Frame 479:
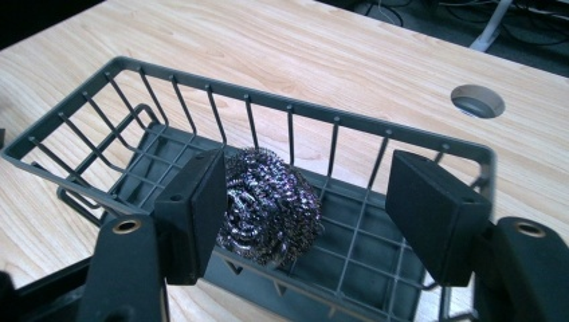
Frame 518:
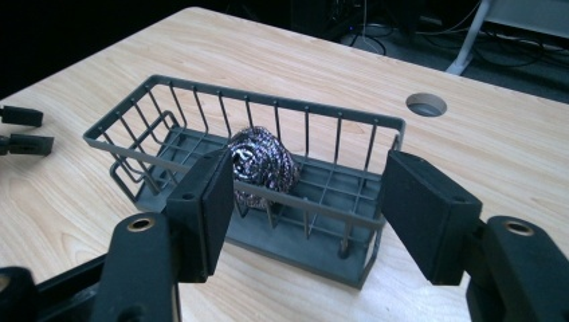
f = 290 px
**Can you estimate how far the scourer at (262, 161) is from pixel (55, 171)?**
29.7cm

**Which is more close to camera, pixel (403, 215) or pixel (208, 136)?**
pixel (403, 215)

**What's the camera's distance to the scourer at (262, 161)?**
20.1cm

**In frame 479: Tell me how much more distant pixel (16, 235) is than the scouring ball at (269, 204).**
11.0cm

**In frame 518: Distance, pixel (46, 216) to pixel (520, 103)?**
56.8cm

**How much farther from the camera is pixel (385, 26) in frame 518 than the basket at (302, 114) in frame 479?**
173.9cm

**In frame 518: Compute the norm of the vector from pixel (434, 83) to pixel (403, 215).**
38.0cm

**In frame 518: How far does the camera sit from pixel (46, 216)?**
30.4cm

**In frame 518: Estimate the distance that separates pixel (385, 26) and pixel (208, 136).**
195.4cm

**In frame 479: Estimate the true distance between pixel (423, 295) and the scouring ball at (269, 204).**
13.8cm

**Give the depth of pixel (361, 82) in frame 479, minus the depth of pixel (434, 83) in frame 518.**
-8.5cm

